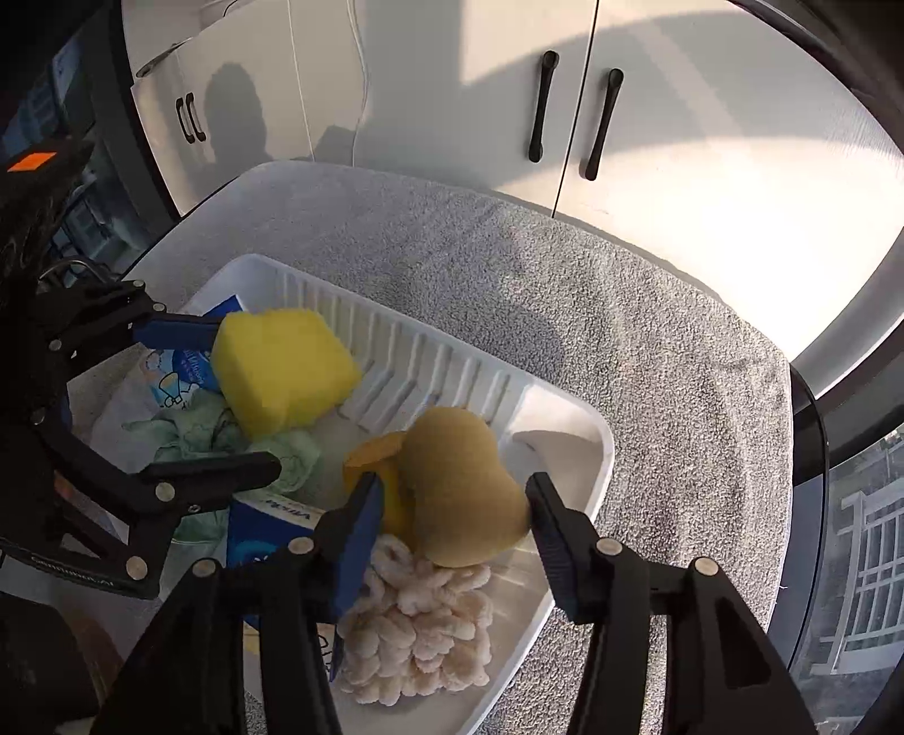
### Moving the green cloth located at (199, 429) horizontally to reach the white ribbed tray located at (416, 368): right or left?
Right

### Horizontally in the photo, is the path from the green cloth located at (199, 429) to the tan gourd-shaped sponge to the right or to the left?
Right

### In the image, does the white ribbed tray located at (416, 368) appear up or down from the tan gourd-shaped sponge?
Up

### The tan gourd-shaped sponge wider than 2 cm? Yes or no?
Yes

